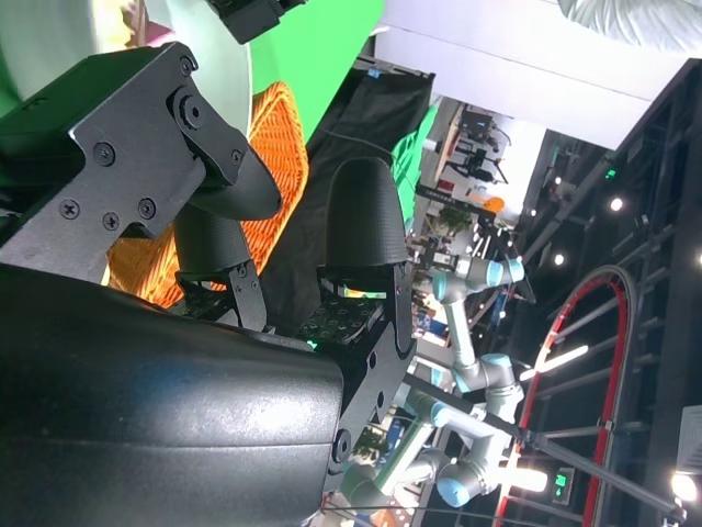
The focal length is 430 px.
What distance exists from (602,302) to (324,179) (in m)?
5.066

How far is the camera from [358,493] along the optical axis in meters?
1.395

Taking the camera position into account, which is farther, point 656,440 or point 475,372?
point 656,440

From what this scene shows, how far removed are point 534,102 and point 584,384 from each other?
11.446ft

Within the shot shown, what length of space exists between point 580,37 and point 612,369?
3.284 meters

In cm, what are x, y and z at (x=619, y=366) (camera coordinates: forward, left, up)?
(413.2, -257.2, -101.6)

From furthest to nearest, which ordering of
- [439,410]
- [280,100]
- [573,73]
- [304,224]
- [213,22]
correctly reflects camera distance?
1. [573,73]
2. [439,410]
3. [304,224]
4. [280,100]
5. [213,22]

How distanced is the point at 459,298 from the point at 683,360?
292.2cm

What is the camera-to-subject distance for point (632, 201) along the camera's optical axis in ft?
16.881

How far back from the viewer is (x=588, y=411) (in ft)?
14.870

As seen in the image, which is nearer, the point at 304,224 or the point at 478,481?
the point at 304,224

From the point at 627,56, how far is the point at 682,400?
8.536 feet

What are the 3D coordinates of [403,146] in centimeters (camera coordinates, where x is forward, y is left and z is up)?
(121.3, -13.2, 33.0)

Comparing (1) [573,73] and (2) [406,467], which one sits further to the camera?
(1) [573,73]

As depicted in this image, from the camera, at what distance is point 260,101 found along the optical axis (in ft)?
1.418

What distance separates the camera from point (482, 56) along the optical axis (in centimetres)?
255.4

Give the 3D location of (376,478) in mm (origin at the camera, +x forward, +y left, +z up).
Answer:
(1422, -67, -724)

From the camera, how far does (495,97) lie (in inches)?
109.27

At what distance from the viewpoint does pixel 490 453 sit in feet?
5.309

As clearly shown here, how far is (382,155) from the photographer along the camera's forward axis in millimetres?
1178

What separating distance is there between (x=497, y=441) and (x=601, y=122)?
211.4 cm

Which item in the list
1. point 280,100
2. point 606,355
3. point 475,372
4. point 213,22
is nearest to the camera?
point 213,22

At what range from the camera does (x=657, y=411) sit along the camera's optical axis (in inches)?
136.07
